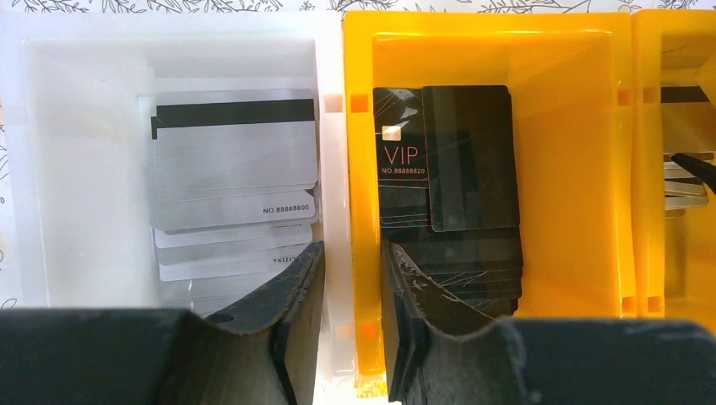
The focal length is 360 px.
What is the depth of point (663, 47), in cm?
16.0
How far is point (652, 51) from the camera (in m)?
0.146
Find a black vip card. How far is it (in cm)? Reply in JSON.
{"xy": [469, 110], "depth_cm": 21.2}
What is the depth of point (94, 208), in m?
0.157
